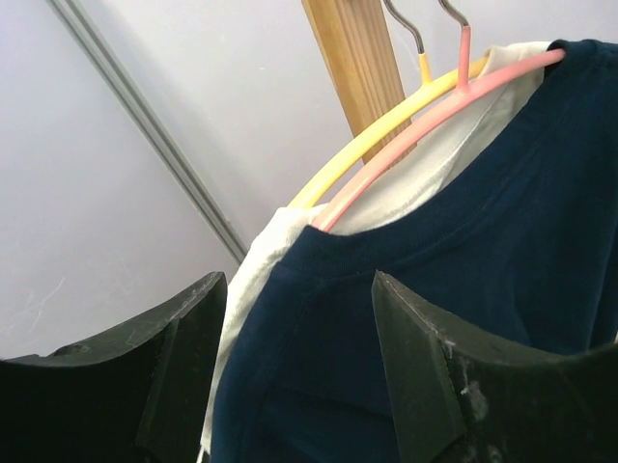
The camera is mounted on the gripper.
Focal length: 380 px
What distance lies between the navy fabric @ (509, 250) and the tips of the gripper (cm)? 17.1
